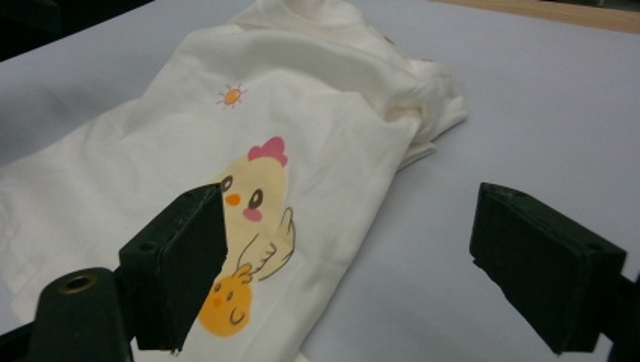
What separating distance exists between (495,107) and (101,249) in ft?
0.907

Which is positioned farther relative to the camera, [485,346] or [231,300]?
[231,300]

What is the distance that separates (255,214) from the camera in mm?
195

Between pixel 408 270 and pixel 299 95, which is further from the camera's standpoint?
pixel 299 95

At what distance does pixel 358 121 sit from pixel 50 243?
0.206 metres

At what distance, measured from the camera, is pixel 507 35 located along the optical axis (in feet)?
0.996

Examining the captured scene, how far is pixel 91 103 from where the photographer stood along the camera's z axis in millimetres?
317

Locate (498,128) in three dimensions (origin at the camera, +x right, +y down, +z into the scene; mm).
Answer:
(121, -35, 221)

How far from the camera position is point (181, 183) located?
0.223m

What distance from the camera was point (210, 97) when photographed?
286 millimetres

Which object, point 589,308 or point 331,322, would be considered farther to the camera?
point 331,322

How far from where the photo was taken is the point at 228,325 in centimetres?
15.3

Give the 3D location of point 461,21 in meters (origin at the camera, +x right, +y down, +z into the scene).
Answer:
(0.145, -0.163, 0.334)

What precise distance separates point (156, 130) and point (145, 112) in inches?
1.38

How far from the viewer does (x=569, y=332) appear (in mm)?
67

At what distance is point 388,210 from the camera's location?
187mm

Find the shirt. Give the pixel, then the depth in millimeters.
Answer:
(151, 151), 252 millimeters

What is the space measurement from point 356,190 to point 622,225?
13.2 cm
